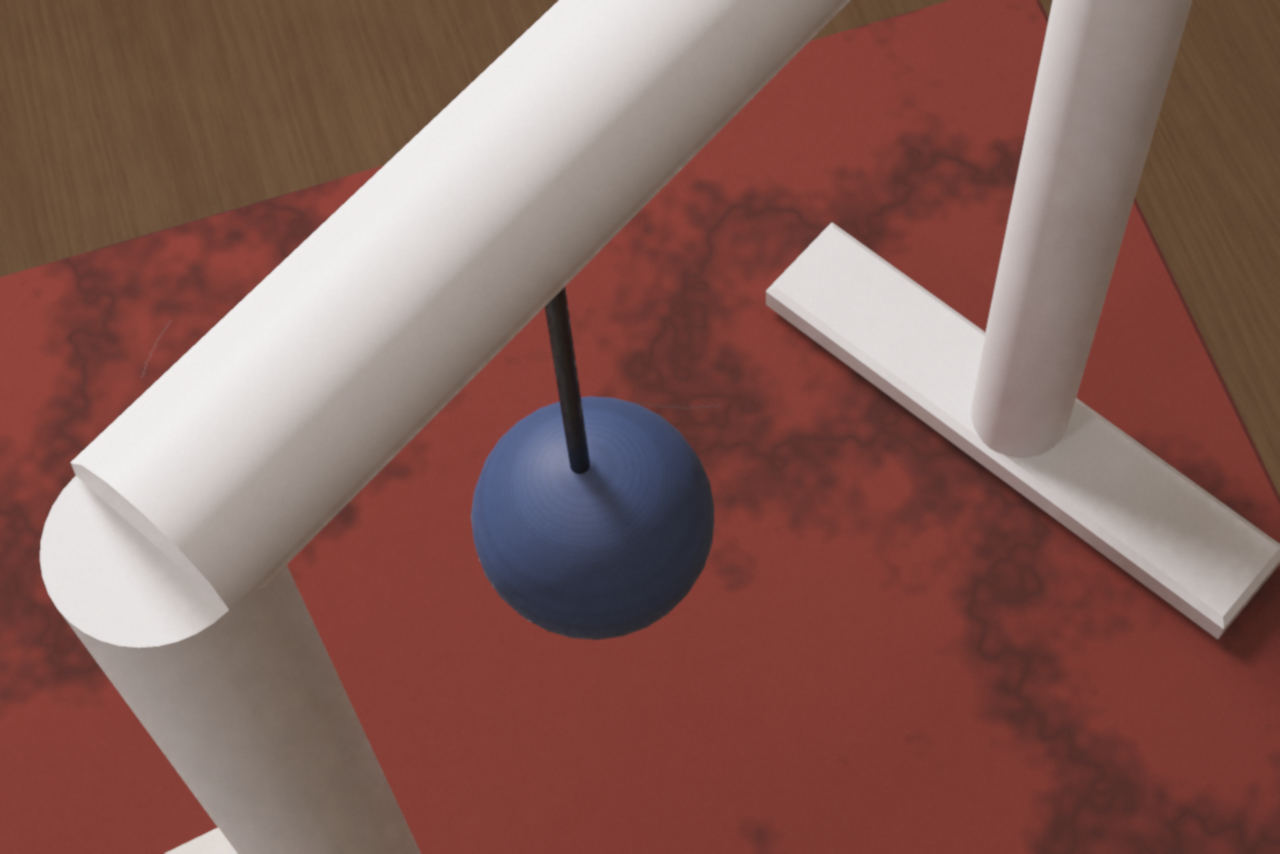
### How far from the camera would you say point (1234, 564) is (centimeters)?
roughly 63.4 cm

### How far from the camera would you say the ball @ (594, 521) is (centimeters)?
roughly 39.1 cm

### How far from the camera would you say point (218, 470) is (centimeters)?
roughly 27.8 cm

### How far from the camera would you say point (1197, 330) is (centimeters)?
roughly 68.2 cm

